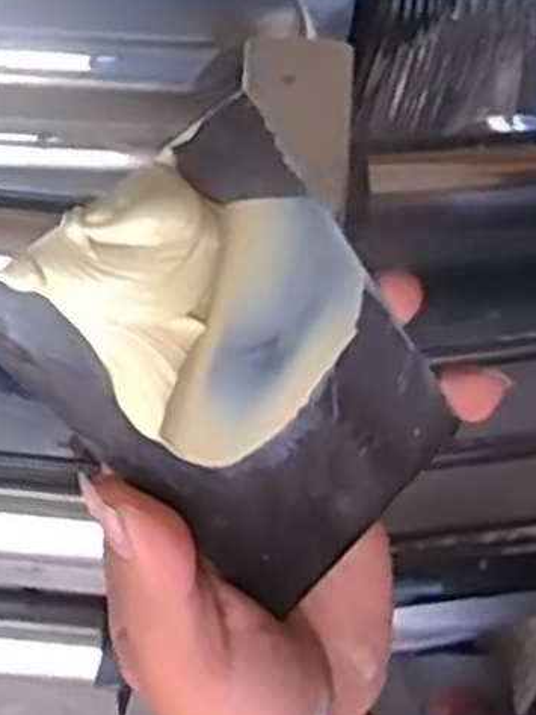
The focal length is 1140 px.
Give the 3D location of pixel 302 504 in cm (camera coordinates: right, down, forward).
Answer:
(0.8, 3.6, 29.5)

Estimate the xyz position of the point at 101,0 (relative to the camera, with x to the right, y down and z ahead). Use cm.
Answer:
(-7.0, -15.2, 46.9)

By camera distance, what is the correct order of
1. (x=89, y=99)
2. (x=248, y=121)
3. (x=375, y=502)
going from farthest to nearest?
(x=89, y=99), (x=375, y=502), (x=248, y=121)

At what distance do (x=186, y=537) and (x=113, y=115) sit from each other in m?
0.290

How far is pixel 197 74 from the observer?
49.1 centimetres

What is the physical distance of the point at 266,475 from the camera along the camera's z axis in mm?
283

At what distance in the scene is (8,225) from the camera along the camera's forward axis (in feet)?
1.309

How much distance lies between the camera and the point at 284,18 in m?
0.483

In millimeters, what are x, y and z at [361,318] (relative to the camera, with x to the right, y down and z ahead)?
(22, -10, 278)

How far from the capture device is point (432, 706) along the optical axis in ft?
4.313

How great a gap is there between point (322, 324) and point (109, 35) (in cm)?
25.6

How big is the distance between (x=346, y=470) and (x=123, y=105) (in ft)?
0.841

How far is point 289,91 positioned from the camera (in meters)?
0.357

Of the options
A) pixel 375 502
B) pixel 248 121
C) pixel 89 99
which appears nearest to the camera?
pixel 248 121

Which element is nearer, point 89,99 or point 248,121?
point 248,121

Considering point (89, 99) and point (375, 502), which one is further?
point (89, 99)

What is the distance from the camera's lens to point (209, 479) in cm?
27.2

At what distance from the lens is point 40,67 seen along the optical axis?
47.6cm

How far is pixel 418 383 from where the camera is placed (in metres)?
0.300

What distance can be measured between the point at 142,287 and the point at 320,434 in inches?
3.25

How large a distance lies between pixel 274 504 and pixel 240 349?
4.9 centimetres
